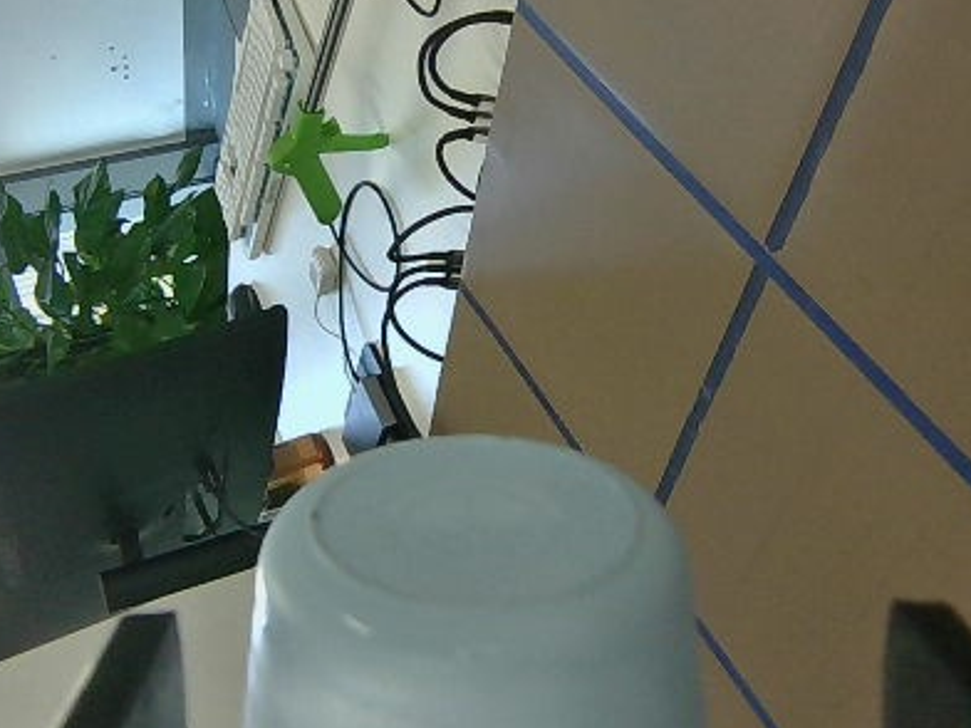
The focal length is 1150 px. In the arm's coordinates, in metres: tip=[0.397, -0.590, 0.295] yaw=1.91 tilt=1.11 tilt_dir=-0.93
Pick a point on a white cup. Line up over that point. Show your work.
White cup: at (471, 645)
Going straight down, the gripper lands at: (525, 632)
Offset right in the image ≈ 0.016 m (measured parallel to the ground, though from here the point appears left of the landing spot)
Offset up in the image ≈ 0.019 m
Image right, in the arm's axes = (cos(yaw), sin(yaw)) = (cos(1.91), sin(1.91)) = (-0.333, 0.943)
Image up, in the arm's axes = (-sin(yaw), cos(yaw)) = (-0.943, -0.333)
Move = offset right · image right + offset up · image up = 0.016 · (-0.333, 0.943) + 0.019 · (-0.943, -0.333) = (-0.023, 0.009) m
Goal = tip + move = (0.397, -0.590) + (-0.023, 0.009) = (0.374, -0.581) m
Length of the move = √((-0.023)² + 0.009²) = 0.025 m
Already lined up (within 0.02 m)? 0.025 ≥ 0.02, so no
